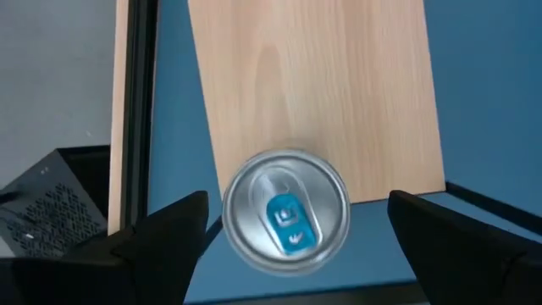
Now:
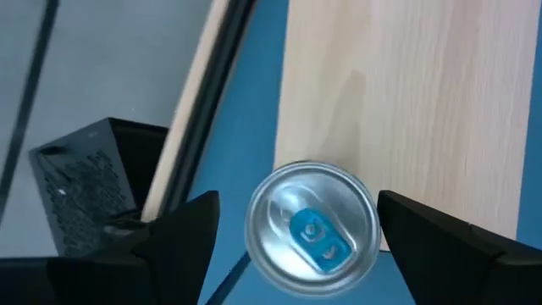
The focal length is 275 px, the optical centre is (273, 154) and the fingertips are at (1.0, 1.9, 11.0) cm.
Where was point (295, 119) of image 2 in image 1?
[221, 109]
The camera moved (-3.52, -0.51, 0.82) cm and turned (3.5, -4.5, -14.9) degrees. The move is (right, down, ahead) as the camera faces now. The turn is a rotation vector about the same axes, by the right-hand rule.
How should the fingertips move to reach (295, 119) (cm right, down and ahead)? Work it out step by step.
In image 1: (221, 109)
Lens distortion: small
Corrected for the turn = (221, 109) rotated by (-3.5, 4.5, 14.9) degrees = (254, 117)
Disparity in x = 254 - 295 = -41 px
Pixels from centre = 254 - 273 = -19 px
Depth = (focal length × move right - pixels from centre × move ahead) / disparity = (275 × (-3.52) - (-19) × 0.82) / (-41) = (-968 - (-15.58)) / (-41) = -952.42 / (-41) = 23.2 cm
Right of the camera = (x - centre x) × depth / focal length = (295 - 273) × 23.2 / 275 = 1.9 cm
Down from the camera = (y - centre y) × depth / focal length = (119 - 154) × 23.2 / 275 = -3.0 cm
Offset = (right, down, depth) - fingertips = (1.9, -3.0, 23.2) - (1.0, 1.9, 11.0) = (0.9, -4.9, 12.2) cm
Would the fingertips close on that exact spot? no
